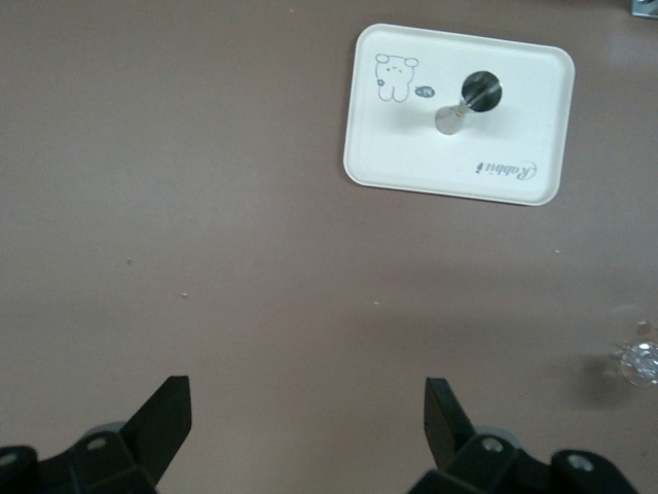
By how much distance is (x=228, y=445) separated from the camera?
580 mm

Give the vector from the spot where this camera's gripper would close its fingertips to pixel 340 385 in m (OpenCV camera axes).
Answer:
(0.023, 0.133, 0.415)

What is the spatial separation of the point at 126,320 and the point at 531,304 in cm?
58.4

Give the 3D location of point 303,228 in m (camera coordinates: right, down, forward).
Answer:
(-0.040, -0.032, 0.564)

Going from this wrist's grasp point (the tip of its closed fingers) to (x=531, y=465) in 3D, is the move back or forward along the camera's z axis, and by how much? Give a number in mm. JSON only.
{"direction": "back", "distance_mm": 60}

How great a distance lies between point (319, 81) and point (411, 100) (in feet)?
0.43

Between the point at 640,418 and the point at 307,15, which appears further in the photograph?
the point at 640,418

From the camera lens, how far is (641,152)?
1.875 ft

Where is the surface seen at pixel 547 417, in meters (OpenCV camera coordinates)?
(0.323, 0.249, 0.593)

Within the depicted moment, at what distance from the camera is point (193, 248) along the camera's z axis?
56.0 centimetres

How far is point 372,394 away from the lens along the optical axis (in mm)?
582

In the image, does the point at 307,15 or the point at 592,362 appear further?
the point at 592,362

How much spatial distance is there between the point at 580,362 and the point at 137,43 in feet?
2.56

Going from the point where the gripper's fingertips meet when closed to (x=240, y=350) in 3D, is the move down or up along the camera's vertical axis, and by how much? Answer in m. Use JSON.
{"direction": "down", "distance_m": 0.080}

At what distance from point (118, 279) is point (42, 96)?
0.27 metres

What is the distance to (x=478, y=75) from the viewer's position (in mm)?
445

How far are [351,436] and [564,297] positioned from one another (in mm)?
375

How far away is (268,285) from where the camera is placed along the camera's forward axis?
567mm

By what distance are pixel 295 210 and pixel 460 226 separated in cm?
23.6

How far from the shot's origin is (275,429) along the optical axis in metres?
0.58

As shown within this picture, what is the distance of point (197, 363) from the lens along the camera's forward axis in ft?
1.87

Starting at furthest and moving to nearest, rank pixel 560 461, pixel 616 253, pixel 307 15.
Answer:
pixel 616 253 → pixel 307 15 → pixel 560 461

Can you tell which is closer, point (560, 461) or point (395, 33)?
point (560, 461)

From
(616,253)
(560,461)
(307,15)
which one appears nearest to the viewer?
(560,461)

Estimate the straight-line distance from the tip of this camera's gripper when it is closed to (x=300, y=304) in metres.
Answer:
0.41

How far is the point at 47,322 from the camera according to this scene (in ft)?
1.84

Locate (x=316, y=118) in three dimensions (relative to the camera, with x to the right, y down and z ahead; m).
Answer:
(-0.023, -0.185, 0.555)
